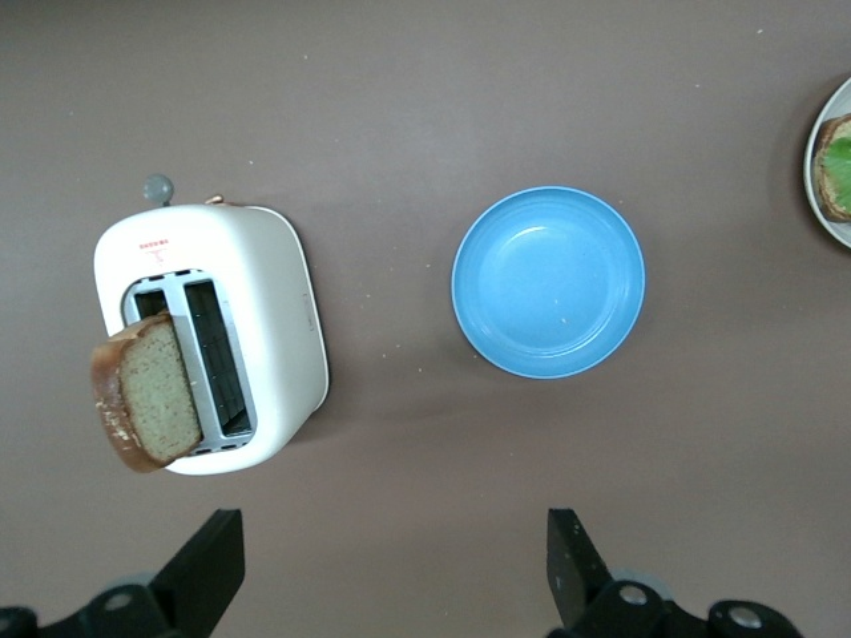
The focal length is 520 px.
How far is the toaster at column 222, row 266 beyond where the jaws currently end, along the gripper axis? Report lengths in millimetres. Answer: 242 mm
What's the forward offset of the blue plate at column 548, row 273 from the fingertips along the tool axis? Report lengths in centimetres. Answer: 39 cm
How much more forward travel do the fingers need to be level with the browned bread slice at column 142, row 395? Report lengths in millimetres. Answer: 200 mm
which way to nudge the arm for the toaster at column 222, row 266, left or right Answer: Left
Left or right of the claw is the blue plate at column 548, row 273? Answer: Right
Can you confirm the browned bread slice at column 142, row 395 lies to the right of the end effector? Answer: No
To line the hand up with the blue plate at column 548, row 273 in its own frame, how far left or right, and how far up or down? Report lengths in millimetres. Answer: 135 mm right, 83 mm up
